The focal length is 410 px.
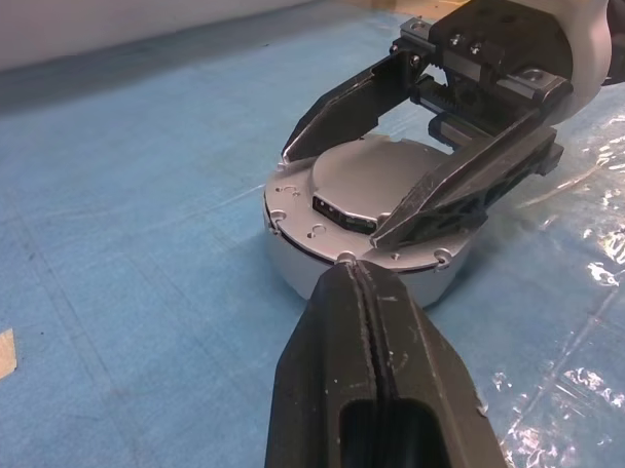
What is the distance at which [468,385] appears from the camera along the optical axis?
0.207 feet

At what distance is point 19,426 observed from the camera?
0.445 ft

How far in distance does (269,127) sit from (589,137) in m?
0.23

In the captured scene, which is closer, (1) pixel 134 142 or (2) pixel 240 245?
(2) pixel 240 245

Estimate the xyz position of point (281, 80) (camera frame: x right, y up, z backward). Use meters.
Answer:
(-0.031, 0.150, -0.394)

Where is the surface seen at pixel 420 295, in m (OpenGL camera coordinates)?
(0.041, -0.023, -0.153)

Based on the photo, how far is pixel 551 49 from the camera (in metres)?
0.15

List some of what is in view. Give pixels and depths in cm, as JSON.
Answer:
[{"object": "motor housing", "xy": [296, 267], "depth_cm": 15.6}]

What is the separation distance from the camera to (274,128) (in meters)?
0.31

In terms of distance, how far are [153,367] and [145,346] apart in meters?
0.01

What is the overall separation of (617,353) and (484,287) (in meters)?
0.05

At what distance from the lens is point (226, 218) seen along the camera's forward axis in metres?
0.22

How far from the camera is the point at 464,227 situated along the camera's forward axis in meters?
0.15

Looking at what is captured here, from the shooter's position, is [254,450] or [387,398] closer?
[387,398]

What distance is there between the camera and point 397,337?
6.7cm

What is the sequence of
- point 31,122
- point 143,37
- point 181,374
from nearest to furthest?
point 181,374 < point 31,122 < point 143,37

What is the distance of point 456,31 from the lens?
0.515 feet

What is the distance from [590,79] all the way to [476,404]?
15.5cm
